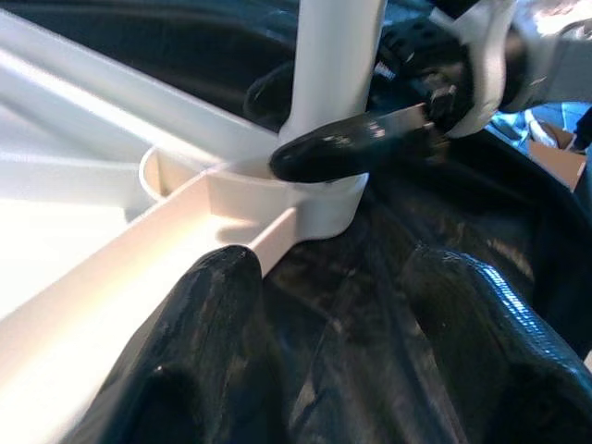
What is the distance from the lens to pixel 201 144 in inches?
10.10

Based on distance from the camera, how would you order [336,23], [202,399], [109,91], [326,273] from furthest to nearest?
[109,91] > [326,273] > [336,23] > [202,399]

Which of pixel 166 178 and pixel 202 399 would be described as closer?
pixel 202 399

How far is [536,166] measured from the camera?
0.910ft

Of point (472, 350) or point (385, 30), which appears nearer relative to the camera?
point (472, 350)

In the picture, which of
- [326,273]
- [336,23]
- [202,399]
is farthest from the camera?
[326,273]

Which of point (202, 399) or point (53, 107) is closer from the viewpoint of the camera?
point (202, 399)

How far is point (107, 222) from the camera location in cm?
21.8

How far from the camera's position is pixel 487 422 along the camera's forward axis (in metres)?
0.067

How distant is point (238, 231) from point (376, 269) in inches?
3.33

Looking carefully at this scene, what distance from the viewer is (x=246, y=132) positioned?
238mm

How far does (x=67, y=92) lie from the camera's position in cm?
27.5

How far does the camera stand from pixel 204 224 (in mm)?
217

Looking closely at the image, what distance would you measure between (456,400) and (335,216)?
0.518 ft

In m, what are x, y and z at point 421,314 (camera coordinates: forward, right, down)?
(0.094, 0.031, 0.023)

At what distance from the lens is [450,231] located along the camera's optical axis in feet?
0.856

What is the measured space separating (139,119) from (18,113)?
93mm

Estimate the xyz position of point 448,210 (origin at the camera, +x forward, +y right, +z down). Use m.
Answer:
(0.276, 0.112, -0.008)

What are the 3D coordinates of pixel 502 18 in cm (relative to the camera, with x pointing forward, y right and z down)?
(16.6, 9.2, -9.0)

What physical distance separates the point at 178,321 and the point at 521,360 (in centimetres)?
5.6

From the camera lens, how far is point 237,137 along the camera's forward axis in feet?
0.795

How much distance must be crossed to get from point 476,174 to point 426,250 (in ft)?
0.772

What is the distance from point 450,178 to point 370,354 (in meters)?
0.171
